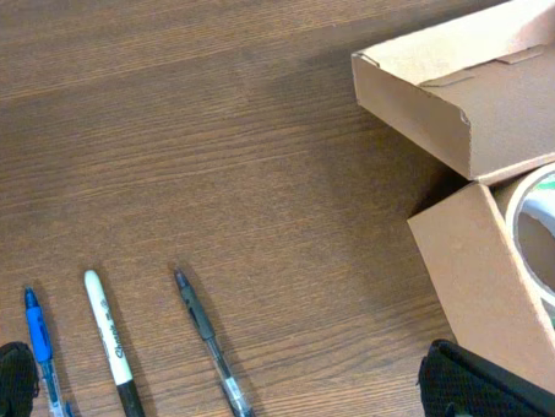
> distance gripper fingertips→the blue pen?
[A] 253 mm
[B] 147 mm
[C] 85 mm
A
